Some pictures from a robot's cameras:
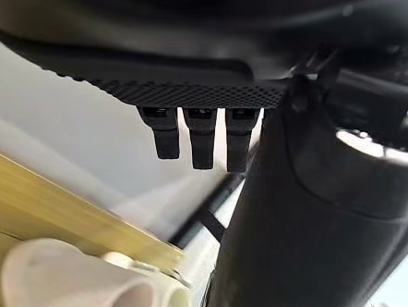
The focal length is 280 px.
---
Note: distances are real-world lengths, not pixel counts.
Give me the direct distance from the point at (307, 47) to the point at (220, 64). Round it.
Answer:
2 cm.
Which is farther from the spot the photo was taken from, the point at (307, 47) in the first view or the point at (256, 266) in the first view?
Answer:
The point at (256, 266) in the first view.
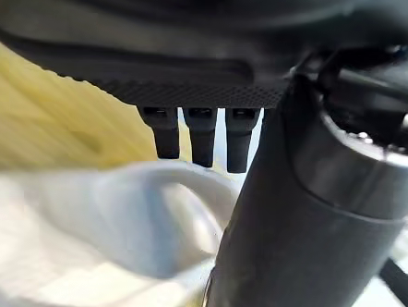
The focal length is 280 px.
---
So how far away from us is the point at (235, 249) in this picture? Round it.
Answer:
8 cm.
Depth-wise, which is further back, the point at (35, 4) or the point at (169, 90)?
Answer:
The point at (169, 90).
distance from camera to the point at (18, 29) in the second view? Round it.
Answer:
6 cm.
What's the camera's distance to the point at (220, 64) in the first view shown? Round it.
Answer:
6 cm.
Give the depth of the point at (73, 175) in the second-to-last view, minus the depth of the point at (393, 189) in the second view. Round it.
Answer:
36 cm.
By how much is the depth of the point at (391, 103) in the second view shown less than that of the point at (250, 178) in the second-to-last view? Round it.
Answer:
2 cm.
